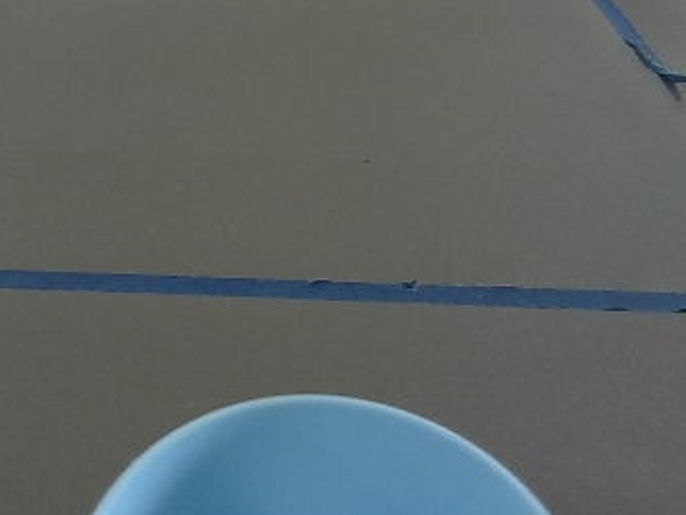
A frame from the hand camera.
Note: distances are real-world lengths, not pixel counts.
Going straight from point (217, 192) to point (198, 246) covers 3.5 centimetres.
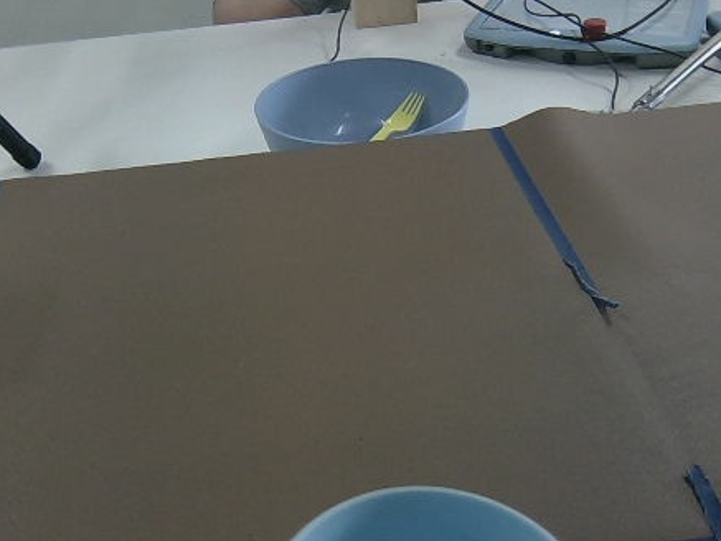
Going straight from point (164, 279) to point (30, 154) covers 44.9 centimetres.
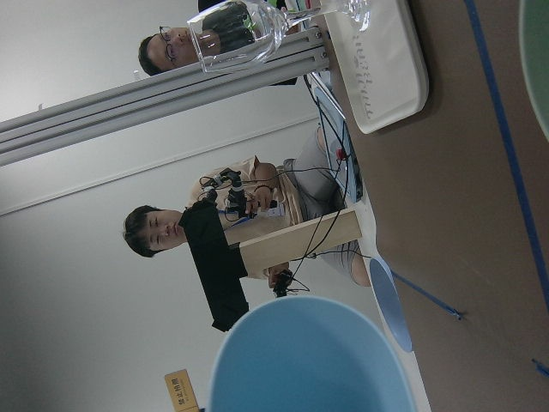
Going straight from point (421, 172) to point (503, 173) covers 14.6 centimetres.
